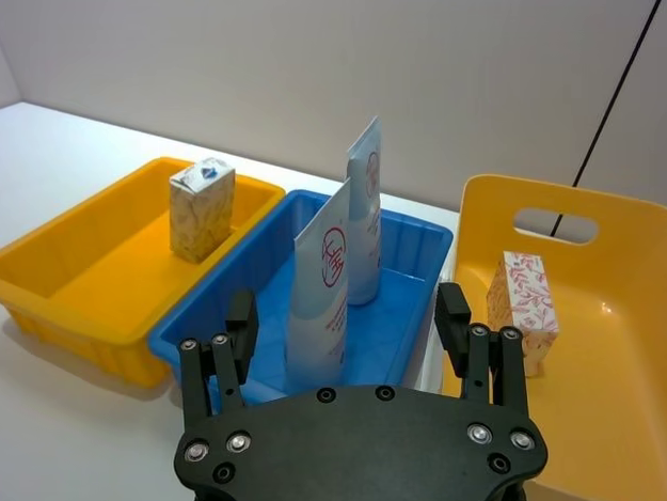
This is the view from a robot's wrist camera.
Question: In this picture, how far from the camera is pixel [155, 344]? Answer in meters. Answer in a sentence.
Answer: The estimated depth of pixel [155, 344] from the camera is 0.28 m.

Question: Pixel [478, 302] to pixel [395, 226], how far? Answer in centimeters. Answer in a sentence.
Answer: The vector from pixel [478, 302] to pixel [395, 226] has a length of 11 cm.

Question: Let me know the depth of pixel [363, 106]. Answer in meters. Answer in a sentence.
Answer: The z-distance from the camera to pixel [363, 106] is 0.54 m.

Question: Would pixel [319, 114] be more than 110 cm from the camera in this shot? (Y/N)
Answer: N.

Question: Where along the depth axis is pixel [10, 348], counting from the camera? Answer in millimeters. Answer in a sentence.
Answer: The distance between the lens and pixel [10, 348] is 355 mm.

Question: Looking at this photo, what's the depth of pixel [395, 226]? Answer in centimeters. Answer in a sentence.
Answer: In this image, the depth of pixel [395, 226] is roughly 42 cm.

